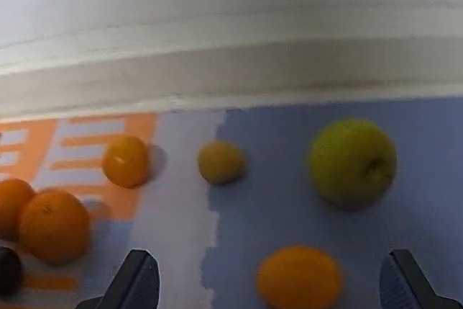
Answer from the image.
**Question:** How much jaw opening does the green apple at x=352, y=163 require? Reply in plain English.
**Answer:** The real width of the green apple at x=352, y=163 is roughly 47 millimetres.

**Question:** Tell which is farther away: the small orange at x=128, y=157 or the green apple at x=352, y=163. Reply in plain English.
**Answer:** From the camera's viewpoint, the farther of the small orange at x=128, y=157 and the green apple at x=352, y=163 is the small orange.

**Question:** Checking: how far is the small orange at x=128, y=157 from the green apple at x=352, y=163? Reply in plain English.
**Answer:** From the small orange at x=128, y=157 to the green apple at x=352, y=163 it is 133 millimetres.

